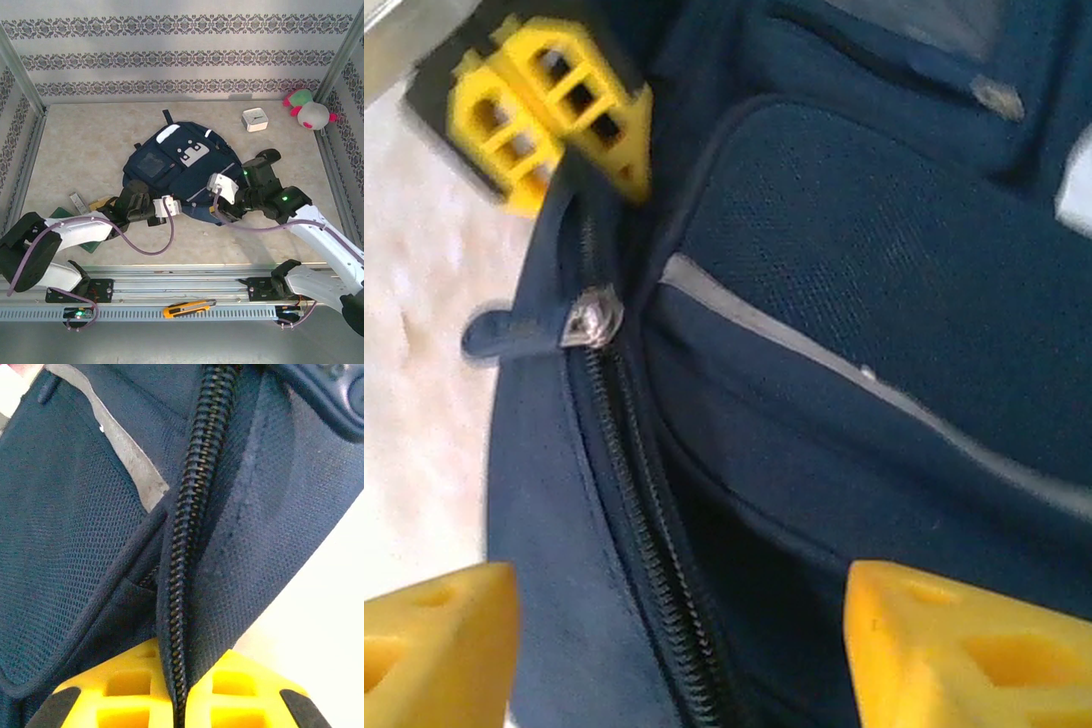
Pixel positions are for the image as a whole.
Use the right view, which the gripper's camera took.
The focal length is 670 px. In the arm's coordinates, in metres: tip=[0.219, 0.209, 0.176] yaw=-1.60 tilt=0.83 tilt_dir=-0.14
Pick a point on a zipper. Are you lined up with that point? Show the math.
Zipper: at (649, 540)
Where the gripper would land if it went straight down: (659, 598)
Gap right in the image ≈ -0.001 m
Gap up in the image ≈ 0.010 m
Image right, in the arm's axes = (cos(yaw), sin(yaw)) = (cos(-1.60), sin(-1.60)) = (-0.029, -1.000)
Image up, in the arm's axes = (-sin(yaw), cos(yaw)) = (1.000, -0.029)
Move = gap right * image right + gap up * image up = -0.001 * (-0.029, -1.000) + 0.010 * (1.000, -0.029) = (0.010, 0.001) m
Goal = tip + move = (0.219, 0.209) + (0.010, 0.001) = (0.229, 0.210) m
Length of the move = sqrt(0.010^2 + 0.001^2) = 0.010 m
Lined up (within 0.02 m)? 0.010 < 0.02, so yes
